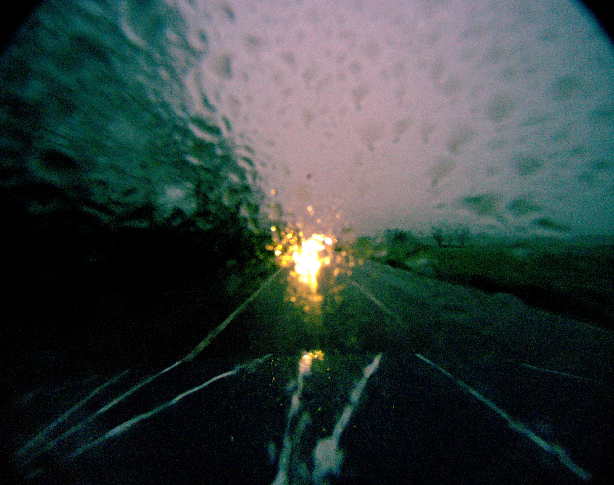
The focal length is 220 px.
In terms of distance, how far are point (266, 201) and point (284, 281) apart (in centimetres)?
1929

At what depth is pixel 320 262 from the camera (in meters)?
17.2

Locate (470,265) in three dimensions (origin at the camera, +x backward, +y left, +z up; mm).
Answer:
(-26486, -19956, -2481)

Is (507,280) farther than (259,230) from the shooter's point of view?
No

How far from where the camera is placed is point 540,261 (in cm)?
3260

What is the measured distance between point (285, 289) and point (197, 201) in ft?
57.3

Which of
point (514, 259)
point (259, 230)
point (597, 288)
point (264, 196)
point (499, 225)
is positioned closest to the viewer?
point (499, 225)

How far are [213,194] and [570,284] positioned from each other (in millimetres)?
30547

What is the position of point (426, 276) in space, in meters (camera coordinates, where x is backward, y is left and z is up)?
(-10.90, -5.95, -1.59)

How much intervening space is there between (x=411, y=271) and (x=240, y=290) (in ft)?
33.5

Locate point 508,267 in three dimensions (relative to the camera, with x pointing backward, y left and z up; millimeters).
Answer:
(-24053, -22314, -2535)

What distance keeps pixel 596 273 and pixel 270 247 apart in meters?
35.7

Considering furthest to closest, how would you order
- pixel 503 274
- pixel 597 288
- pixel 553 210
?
pixel 503 274 > pixel 597 288 > pixel 553 210

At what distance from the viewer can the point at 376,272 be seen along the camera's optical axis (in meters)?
11.5

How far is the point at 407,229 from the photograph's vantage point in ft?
8.13

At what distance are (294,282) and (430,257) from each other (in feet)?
122

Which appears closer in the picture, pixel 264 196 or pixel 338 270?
pixel 338 270

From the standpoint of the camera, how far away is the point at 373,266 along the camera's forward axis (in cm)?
1433

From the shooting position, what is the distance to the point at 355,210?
266 centimetres

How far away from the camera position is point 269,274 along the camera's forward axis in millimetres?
12553

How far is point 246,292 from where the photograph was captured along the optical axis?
8.14 metres

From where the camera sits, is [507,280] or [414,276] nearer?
[414,276]

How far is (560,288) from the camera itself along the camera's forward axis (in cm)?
1382
